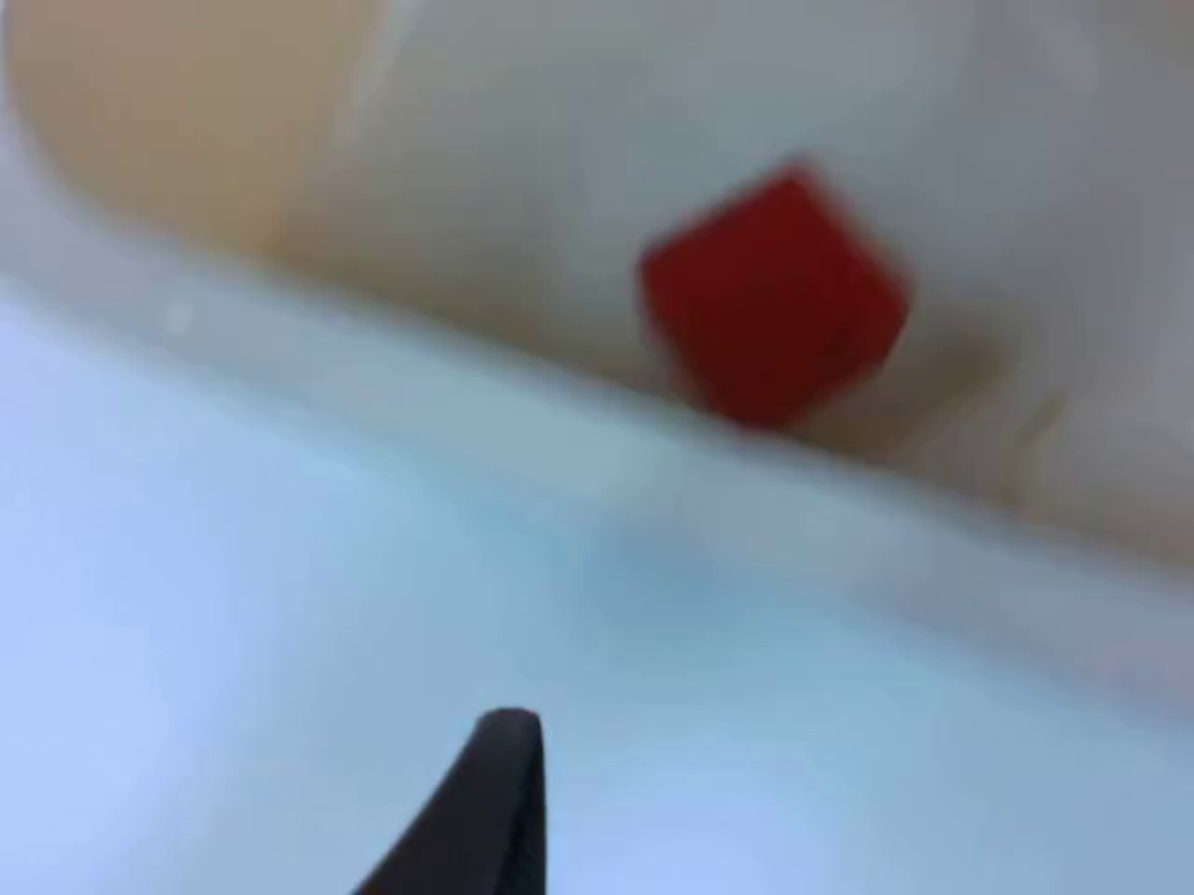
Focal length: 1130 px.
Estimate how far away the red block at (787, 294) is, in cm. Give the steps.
Physical span: about 5.6 cm
Edges: (679, 364), (867, 243)
Span in pixels = sqrt((867 - 679)^2 + (364 - 243)^2) = 224 px
Distance = focal length * physical span / span in pixels = 1130 * 5.6 / 224 = 28.2 cm
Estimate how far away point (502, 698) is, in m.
0.312
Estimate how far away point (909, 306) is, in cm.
32.2
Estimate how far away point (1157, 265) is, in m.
0.316
